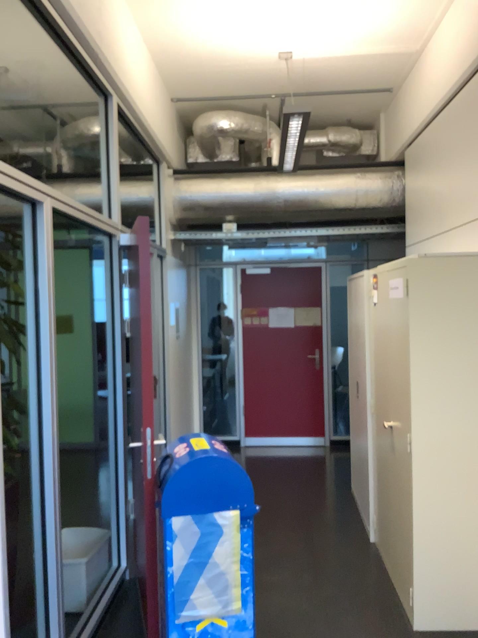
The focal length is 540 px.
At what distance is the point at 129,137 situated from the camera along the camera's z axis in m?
4.18

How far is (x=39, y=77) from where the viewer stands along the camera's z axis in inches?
123

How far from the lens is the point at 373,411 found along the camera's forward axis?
3.71 m

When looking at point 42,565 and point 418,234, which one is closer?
point 42,565

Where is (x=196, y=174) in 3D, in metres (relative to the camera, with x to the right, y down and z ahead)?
(-0.38, -1.27, 4.94)

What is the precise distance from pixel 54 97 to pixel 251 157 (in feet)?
6.70

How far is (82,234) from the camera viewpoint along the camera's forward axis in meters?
3.16

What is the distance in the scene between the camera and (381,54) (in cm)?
406

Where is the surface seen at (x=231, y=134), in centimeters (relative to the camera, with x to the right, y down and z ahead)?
(-6, -160, 484)

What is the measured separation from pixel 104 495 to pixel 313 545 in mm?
1446

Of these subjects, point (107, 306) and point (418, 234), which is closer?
point (107, 306)

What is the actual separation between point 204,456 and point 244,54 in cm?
305

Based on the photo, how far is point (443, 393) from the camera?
2.67 metres

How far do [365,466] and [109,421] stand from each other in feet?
6.17

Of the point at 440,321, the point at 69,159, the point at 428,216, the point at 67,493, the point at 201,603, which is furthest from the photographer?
the point at 69,159

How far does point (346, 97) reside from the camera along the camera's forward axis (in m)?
5.00

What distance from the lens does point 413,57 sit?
4117mm

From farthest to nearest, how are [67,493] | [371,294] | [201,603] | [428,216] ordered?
[428,216]
[371,294]
[67,493]
[201,603]

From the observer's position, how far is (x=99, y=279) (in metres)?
3.29

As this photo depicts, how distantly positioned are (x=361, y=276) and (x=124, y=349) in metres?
1.83

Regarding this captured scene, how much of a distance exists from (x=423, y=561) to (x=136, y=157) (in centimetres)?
361

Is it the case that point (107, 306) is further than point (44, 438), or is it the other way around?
point (107, 306)

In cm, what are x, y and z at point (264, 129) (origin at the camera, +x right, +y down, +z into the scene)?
(24, -167, 491)
